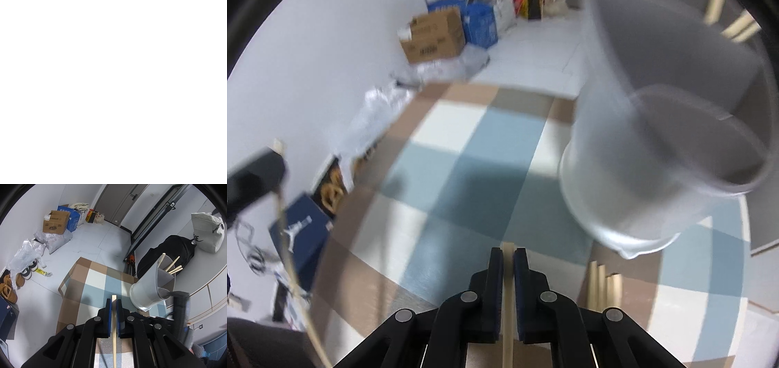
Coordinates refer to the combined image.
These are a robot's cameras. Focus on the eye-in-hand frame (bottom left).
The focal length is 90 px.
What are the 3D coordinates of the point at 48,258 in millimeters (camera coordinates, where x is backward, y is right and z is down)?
(-624, -603, -210)

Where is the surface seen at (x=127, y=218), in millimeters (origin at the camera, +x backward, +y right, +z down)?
(-1752, 366, -1561)

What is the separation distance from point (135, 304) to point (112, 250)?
104.3cm

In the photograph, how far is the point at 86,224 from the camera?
4.298 ft

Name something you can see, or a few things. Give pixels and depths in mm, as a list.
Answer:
- checked counter (90,280): 258 mm
- chopstick (114,339): 105 mm
- holder (153,286): 208 mm

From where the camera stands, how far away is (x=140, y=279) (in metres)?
0.269

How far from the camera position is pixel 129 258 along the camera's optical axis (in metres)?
1.114

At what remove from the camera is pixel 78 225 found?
3.496 feet

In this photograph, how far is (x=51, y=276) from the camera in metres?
0.568

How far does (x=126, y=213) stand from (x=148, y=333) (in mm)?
2351

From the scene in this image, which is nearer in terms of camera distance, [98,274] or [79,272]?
[79,272]

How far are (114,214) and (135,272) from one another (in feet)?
5.616

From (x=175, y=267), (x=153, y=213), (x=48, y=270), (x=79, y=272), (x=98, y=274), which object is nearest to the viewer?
(x=79, y=272)

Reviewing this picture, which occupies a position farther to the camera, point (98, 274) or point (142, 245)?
point (142, 245)

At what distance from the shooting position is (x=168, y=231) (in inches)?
26.01

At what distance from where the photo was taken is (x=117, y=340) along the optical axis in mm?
189

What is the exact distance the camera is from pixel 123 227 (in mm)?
1965

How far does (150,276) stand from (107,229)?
5.685 ft
